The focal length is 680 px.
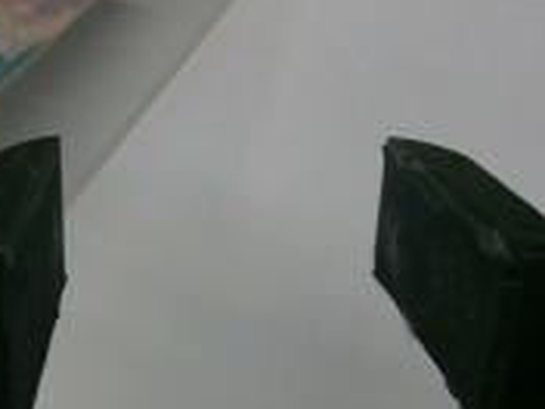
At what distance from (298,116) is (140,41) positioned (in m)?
0.076

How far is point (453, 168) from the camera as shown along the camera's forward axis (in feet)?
0.311

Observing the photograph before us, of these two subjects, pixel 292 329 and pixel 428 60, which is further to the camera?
pixel 428 60

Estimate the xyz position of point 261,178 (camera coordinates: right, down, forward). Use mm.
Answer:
(-4, -10, 242)

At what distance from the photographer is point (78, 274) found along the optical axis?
220 mm

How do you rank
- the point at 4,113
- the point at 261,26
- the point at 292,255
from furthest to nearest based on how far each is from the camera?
the point at 261,26 > the point at 4,113 > the point at 292,255

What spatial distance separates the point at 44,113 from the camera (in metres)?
0.256

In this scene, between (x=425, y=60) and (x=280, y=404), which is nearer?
(x=280, y=404)

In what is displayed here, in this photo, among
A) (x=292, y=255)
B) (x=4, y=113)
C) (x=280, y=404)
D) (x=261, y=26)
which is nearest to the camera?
(x=280, y=404)

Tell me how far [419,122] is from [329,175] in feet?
0.133

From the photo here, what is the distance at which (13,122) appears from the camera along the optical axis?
0.253 metres

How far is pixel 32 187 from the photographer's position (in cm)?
8.3

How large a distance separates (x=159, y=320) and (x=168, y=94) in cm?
9.4

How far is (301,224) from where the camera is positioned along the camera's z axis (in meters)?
0.233

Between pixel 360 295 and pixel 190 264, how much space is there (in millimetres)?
55

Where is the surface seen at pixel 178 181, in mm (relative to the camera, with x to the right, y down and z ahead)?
(-34, -8, 241)

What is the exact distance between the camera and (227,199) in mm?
237

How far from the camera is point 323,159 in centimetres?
24.7

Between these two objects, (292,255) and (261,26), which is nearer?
(292,255)

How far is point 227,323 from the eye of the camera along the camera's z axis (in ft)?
0.698

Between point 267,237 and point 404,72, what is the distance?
0.090 meters

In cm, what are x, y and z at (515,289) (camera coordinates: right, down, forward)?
(2.5, 0.9, 7.6)

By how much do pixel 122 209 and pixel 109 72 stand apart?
2.63 inches
